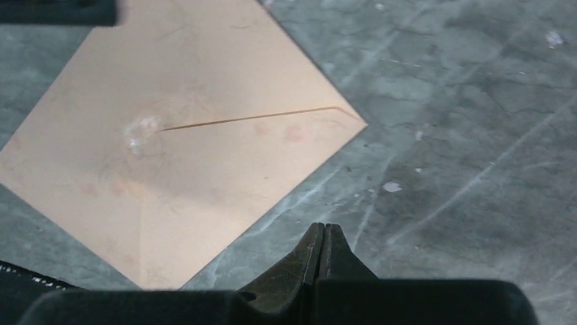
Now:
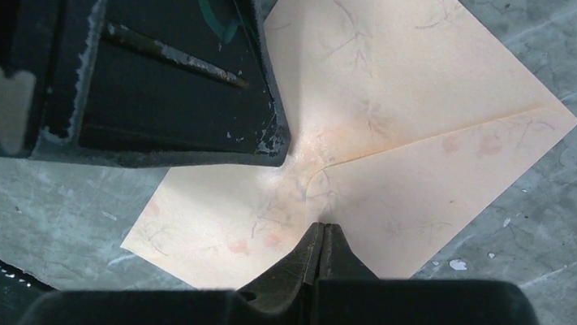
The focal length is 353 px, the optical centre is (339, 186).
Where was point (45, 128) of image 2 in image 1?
out of view
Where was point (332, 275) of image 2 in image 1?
on the gripper
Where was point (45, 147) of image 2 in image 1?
moved
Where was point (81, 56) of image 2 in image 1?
out of view
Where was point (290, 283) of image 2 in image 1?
on the gripper
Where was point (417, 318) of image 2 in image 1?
on the gripper
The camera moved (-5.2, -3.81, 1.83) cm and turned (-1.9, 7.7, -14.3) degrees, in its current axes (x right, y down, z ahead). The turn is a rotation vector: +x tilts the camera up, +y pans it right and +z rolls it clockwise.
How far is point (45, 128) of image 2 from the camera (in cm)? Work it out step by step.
Same point in image 1: out of view, so can't triangulate
Estimated depth: about 5.4 cm
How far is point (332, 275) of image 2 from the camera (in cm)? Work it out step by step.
Same point in image 1: it moves with the camera, so can't triangulate
Estimated depth: about 8.7 cm
